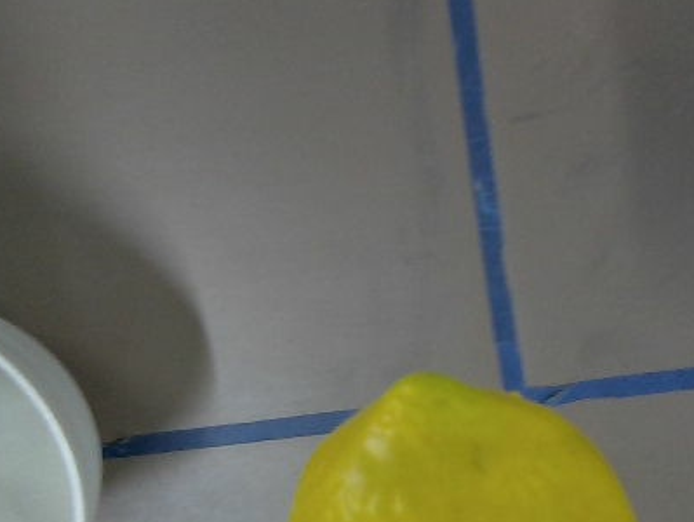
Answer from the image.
the spot at pixel column 545, row 176 z-depth - 325 millimeters
closest between the spot at pixel column 226, row 303 and the spot at pixel column 369, row 500 - The spot at pixel column 369, row 500
the spot at pixel column 37, row 54 distance to camera - 339 millimeters
